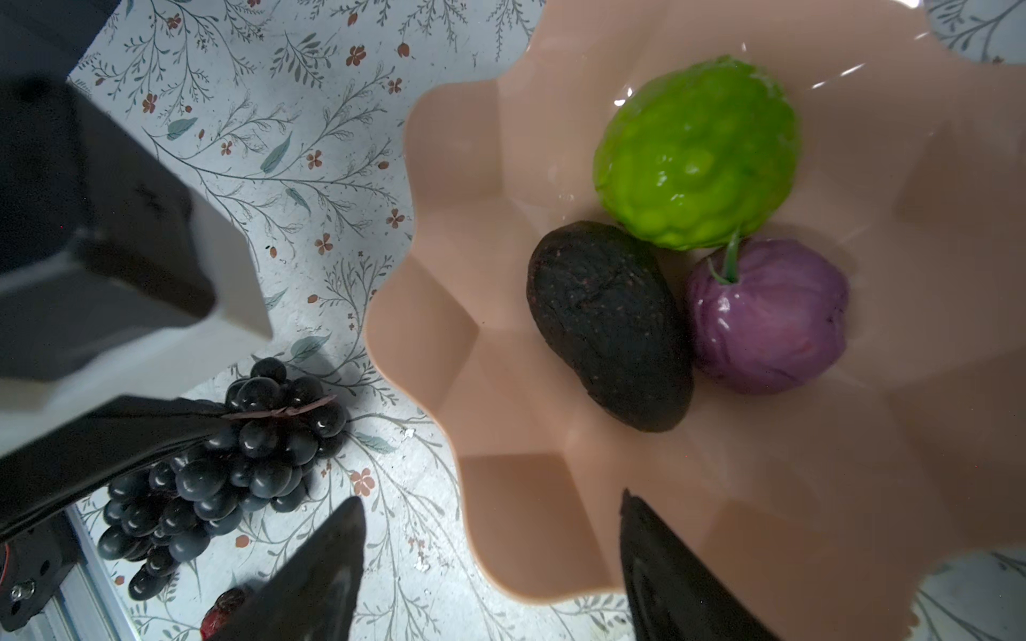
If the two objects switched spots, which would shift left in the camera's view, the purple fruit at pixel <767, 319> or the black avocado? the purple fruit
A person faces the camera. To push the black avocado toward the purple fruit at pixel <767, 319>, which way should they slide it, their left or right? left
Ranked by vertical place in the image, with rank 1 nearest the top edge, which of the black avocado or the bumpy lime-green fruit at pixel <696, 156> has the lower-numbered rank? the bumpy lime-green fruit
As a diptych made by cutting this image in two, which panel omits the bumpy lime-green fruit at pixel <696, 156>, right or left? left
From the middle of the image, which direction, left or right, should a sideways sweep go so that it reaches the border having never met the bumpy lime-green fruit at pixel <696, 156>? left
